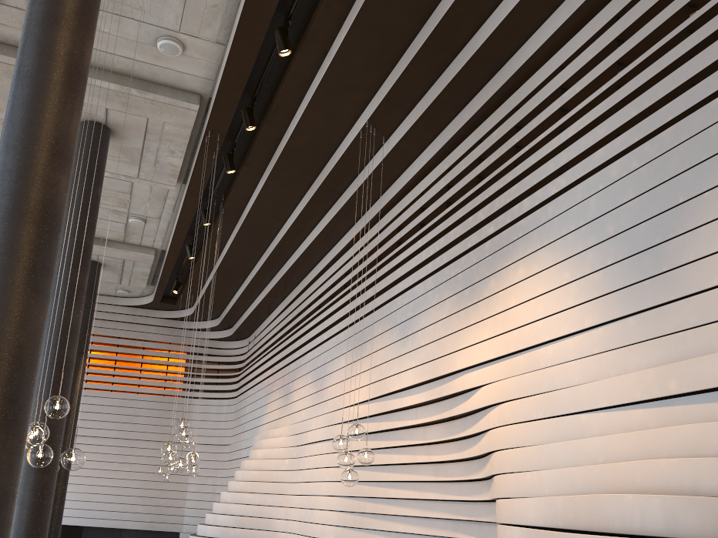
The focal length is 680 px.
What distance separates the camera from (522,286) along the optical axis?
517 cm

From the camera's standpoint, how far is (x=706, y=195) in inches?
147

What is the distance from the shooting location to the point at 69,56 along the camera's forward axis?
152 inches

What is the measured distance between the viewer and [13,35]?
7.21 meters

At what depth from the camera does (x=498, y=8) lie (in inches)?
223

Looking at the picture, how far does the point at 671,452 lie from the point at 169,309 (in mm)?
13969

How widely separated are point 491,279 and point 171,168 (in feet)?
17.9

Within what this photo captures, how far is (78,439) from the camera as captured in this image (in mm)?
14902

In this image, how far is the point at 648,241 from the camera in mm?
4048

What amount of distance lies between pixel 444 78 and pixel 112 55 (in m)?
3.56

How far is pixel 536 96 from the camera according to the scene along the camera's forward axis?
18.5ft

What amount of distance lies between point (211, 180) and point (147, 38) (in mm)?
2910

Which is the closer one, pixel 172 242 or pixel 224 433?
pixel 172 242

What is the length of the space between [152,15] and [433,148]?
3013 mm

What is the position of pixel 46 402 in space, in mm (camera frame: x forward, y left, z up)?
(4663, 2203, -939)

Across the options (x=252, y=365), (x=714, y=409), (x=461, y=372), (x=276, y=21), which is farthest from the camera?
(x=252, y=365)

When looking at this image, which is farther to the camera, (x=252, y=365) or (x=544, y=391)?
(x=252, y=365)

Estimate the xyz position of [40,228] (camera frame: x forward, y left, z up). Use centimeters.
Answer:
(352, 165, 21)

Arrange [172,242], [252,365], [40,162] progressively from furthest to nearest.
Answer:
1. [252,365]
2. [172,242]
3. [40,162]

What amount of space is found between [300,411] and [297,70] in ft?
16.7

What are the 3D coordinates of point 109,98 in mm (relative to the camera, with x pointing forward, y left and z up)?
(7933, 2840, 1916)

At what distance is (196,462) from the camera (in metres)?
8.87

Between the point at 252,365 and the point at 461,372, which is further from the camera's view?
the point at 252,365
